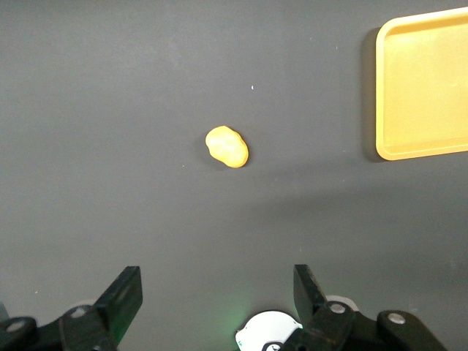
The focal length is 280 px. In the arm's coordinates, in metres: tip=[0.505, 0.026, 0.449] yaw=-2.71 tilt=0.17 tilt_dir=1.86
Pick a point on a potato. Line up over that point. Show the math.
Potato: at (227, 146)
Where the gripper would land: (235, 157)
Gap right in the image ≈ -0.016 m
Gap up in the image ≈ 0.021 m
Image right, in the arm's axes = (cos(yaw), sin(yaw)) = (cos(-2.71), sin(-2.71)) = (-0.908, -0.418)
Image up, in the arm's axes = (-sin(yaw), cos(yaw)) = (0.418, -0.908)
Move = gap right × image right + gap up × image up = -0.016 × (-0.908, -0.418) + 0.021 × (0.418, -0.908) = (0.023, -0.012) m
Goal = tip + move = (0.505, 0.026) + (0.023, -0.012) = (0.528, 0.014) m
Length of the move = √(0.023² + (-0.012)²) = 0.026 m
Lined up already (within 0.02 m)? 0.026 ≥ 0.02, so no
